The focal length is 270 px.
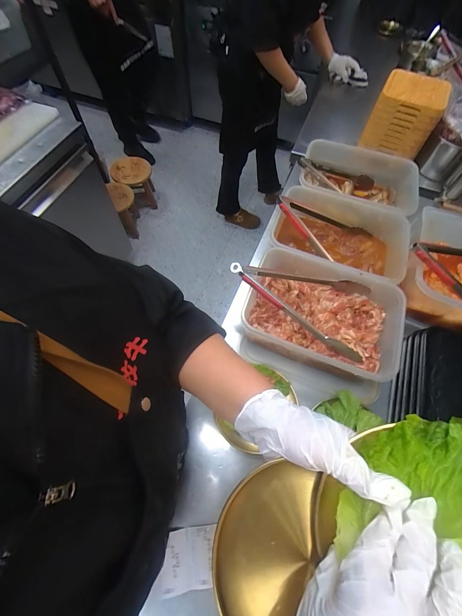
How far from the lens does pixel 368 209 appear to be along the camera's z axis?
690mm

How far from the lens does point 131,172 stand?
1650mm

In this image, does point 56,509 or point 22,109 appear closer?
point 56,509

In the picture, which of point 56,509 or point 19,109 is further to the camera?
point 19,109

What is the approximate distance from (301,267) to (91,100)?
2.500 metres

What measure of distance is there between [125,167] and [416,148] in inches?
59.34

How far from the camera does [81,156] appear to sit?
3.603ft

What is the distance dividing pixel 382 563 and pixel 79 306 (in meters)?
0.286

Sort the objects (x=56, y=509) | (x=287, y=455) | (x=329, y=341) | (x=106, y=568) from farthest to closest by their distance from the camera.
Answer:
(x=329, y=341) > (x=287, y=455) > (x=106, y=568) > (x=56, y=509)

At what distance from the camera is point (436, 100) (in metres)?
0.762

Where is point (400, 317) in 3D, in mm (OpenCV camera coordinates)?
(351, 20, 567)

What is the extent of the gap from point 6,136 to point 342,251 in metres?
1.135

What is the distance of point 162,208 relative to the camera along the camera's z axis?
1911 mm

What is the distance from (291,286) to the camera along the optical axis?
625mm

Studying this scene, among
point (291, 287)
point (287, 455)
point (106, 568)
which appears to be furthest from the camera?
point (291, 287)

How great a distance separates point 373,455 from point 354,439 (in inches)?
0.76

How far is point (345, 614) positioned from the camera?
16.5 centimetres

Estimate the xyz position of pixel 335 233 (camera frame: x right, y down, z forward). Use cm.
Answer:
(27.7, -19.6, 72.9)

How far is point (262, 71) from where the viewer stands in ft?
3.154

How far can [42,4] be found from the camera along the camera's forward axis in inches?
64.88

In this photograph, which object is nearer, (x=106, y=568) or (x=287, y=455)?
(x=106, y=568)

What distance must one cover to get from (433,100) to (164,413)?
104.2 cm

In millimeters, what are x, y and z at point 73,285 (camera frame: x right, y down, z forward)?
(-125, -18, 218)
